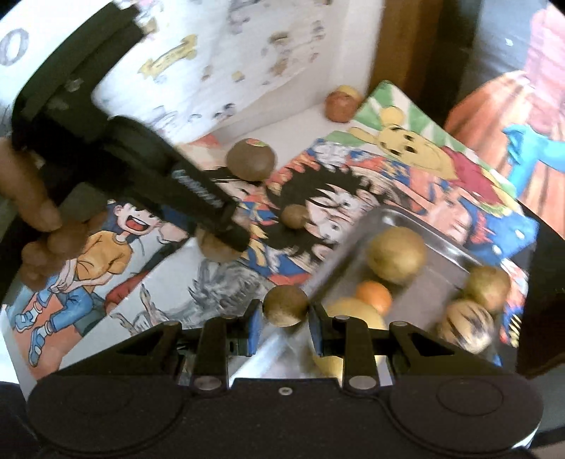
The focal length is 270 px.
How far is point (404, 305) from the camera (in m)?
0.229
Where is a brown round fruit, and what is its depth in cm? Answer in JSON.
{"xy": [250, 160], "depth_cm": 29.7}
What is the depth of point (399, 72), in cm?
41.6
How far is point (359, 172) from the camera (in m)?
0.357
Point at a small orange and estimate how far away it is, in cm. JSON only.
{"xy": [371, 292], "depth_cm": 20.8}
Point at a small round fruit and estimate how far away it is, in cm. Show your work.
Location: (285, 303)
Endpoints: (285, 285), (285, 326)
Apparent size = 326 - 285 = 41 px
Physical size ≈ 2.2 cm
Distance = focal length × physical size / apparent size = 270 × 2.2 / 41 = 14.5 cm
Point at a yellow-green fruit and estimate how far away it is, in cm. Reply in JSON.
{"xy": [330, 365], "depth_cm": 16.0}
